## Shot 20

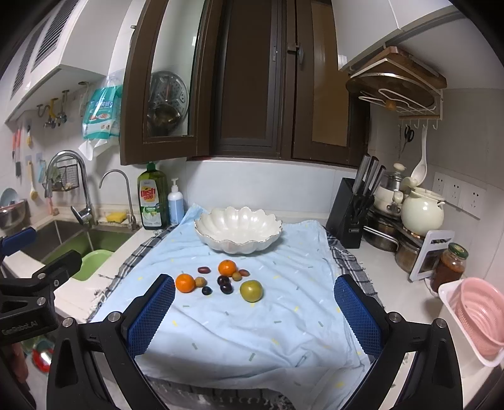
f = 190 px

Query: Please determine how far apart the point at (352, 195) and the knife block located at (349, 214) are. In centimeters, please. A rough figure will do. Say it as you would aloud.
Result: eight centimetres
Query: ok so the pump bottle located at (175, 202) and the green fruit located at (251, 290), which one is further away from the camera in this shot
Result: the pump bottle
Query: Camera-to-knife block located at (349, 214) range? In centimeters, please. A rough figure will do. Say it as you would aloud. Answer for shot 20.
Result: fifty-nine centimetres
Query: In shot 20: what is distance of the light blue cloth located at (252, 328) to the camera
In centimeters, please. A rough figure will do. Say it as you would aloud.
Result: thirty-two centimetres
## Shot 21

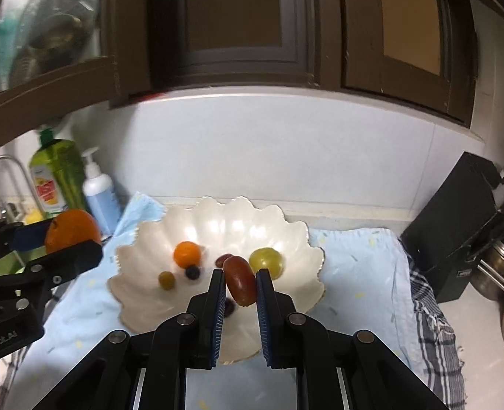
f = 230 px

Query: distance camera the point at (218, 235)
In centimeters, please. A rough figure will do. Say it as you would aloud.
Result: thirty-eight centimetres
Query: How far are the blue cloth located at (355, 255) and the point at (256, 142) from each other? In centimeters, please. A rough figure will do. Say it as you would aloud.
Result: twenty-five centimetres
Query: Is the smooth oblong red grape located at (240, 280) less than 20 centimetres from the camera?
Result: yes
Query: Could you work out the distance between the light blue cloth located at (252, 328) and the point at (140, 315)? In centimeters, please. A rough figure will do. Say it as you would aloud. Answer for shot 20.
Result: thirty centimetres
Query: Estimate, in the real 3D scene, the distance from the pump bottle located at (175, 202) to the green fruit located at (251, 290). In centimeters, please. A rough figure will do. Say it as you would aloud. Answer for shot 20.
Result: forty-six centimetres
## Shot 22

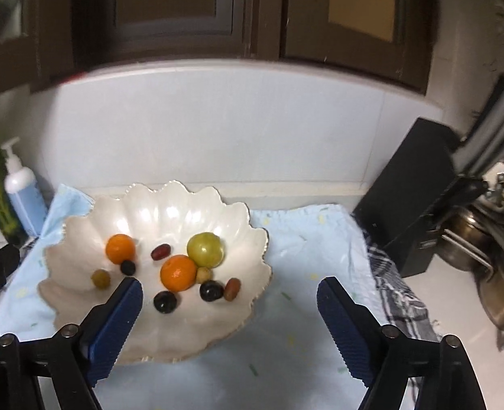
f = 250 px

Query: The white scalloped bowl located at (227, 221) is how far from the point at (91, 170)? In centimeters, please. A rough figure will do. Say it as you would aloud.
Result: twenty-four centimetres
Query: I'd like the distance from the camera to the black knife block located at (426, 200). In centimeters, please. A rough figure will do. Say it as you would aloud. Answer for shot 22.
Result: twenty-seven centimetres
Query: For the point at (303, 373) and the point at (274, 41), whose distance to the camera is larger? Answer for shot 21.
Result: the point at (274, 41)
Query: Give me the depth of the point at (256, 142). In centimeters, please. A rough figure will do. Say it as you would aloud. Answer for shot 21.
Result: thirty-five centimetres
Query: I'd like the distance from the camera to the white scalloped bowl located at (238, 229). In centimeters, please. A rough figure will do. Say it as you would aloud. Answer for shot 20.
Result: seventy centimetres
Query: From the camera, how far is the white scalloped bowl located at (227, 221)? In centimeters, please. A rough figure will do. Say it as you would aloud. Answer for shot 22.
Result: thirty-five centimetres
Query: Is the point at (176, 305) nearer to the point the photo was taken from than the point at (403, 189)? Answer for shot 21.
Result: yes
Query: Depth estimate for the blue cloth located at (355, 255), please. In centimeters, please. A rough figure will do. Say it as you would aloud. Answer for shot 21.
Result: thirty-five centimetres
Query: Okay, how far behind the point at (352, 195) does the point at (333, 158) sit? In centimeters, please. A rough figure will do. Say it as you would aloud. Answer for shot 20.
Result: twenty-one centimetres
